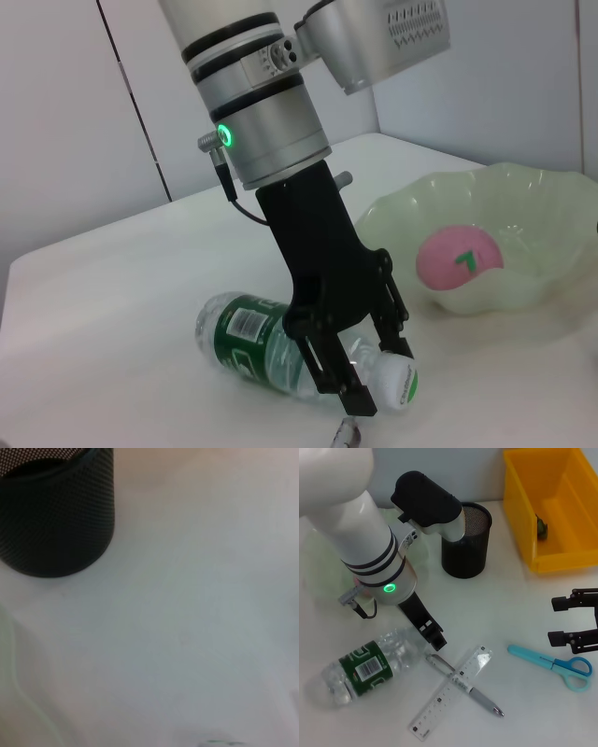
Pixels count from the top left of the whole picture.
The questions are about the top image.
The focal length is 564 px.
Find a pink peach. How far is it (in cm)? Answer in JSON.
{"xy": [459, 267], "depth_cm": 43.9}
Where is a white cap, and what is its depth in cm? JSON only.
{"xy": [399, 384], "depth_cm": 35.1}
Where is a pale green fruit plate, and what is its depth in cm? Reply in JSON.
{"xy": [523, 192], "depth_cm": 54.1}
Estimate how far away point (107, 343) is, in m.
0.541
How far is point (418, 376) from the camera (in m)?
0.403
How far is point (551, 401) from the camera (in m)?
0.356
